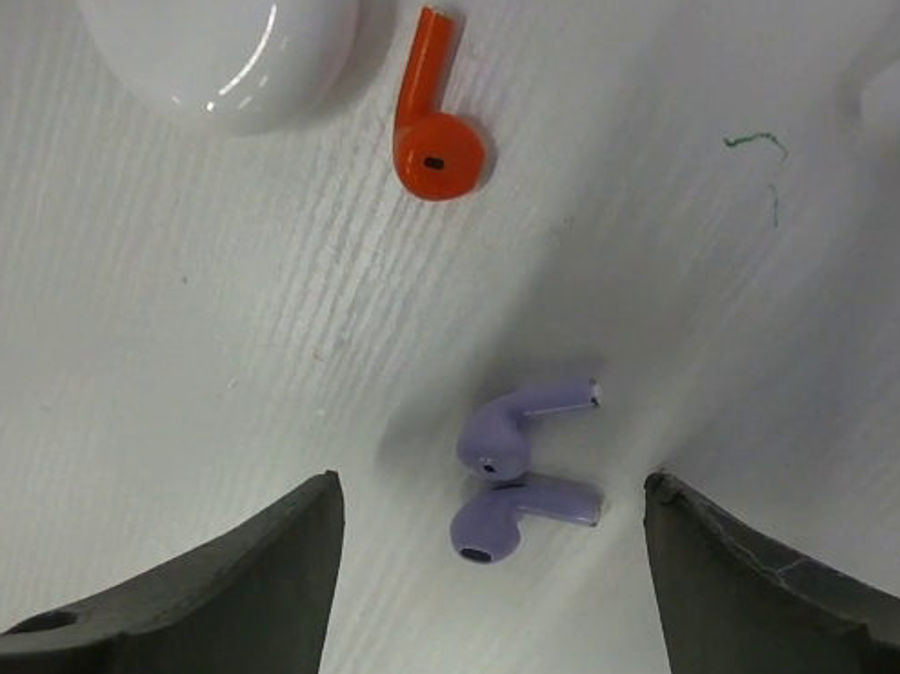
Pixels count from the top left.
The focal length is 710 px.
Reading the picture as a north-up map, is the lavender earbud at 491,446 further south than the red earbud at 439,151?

Yes.

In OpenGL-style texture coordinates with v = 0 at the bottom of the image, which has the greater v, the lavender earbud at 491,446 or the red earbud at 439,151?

The red earbud.

